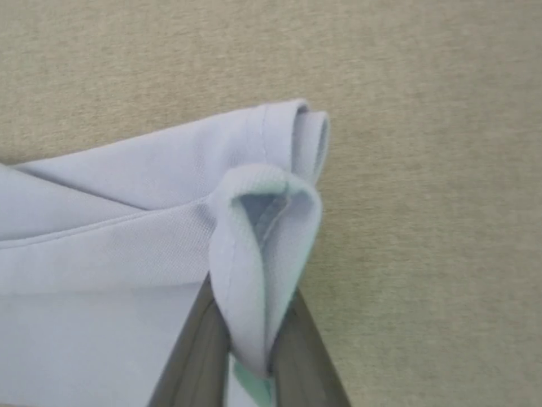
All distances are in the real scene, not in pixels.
how far away is the spot at (236,89) from the spot at (398,211)
Round it.

0.10 metres

dist the spot at (103,82) to the spot at (144,40)? Round it.

0.04 metres

Please report the distance between the lens and the spot at (489,89). Round it.

0.14 metres

The spot at (489,89) to the spot at (345,23), how far? Round it.

0.08 metres

Depth of the spot at (236,89) from the viewer? Round it.

0.15 metres

